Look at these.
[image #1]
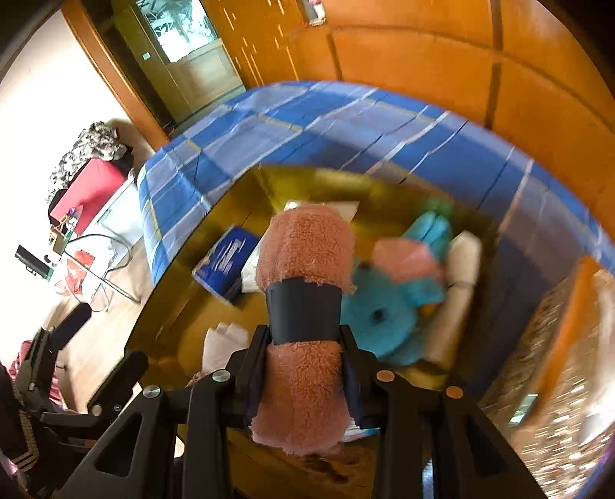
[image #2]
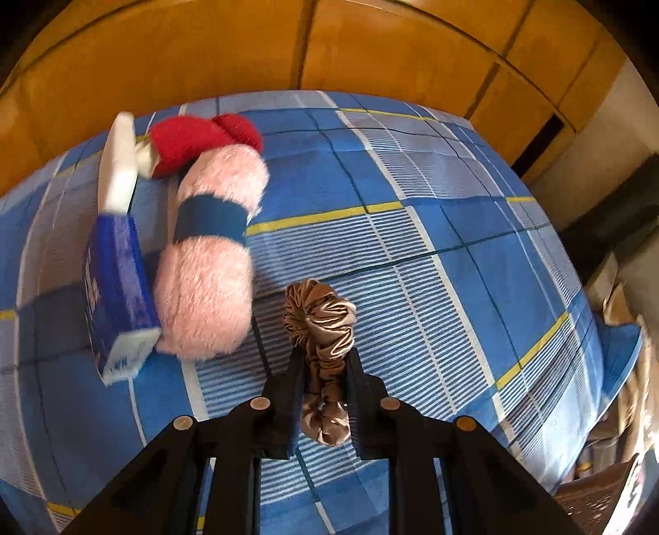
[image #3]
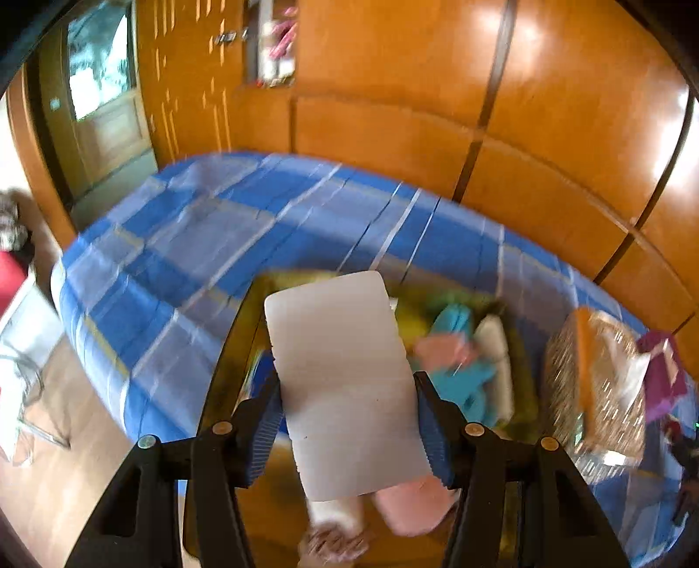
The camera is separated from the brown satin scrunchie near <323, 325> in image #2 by 0.104 m.
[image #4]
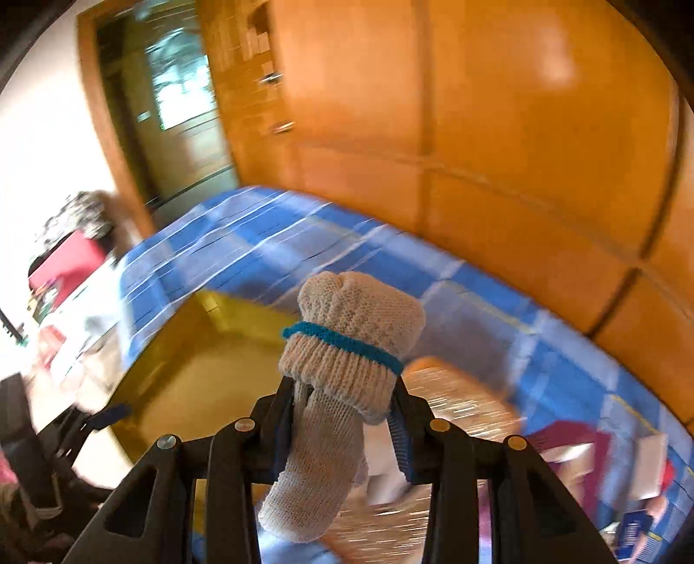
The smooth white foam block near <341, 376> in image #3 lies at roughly 0.114 m from the camera.
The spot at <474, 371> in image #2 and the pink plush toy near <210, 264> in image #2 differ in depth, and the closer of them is the pink plush toy near <210, 264> in image #2.
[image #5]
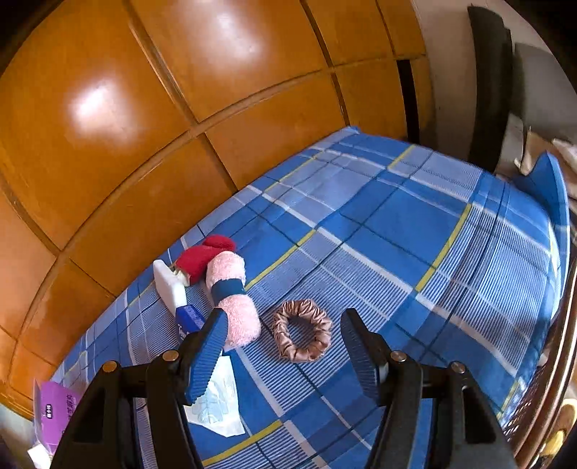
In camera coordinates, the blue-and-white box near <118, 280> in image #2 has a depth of 0.082 m.
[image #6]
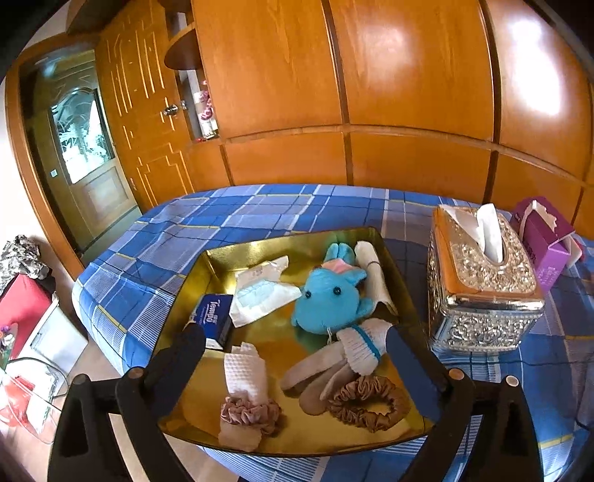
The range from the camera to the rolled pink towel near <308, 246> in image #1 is 0.109 m.
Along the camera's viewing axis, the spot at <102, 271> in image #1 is 0.879 m out.
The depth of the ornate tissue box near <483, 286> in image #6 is 0.142 m.
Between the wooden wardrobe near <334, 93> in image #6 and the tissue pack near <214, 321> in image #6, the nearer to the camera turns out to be the tissue pack.
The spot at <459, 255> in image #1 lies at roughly 0.153 m from the camera.
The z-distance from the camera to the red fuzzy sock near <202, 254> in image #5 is 0.309 m.
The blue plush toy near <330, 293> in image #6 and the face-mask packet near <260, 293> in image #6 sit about 0.078 m from each other.
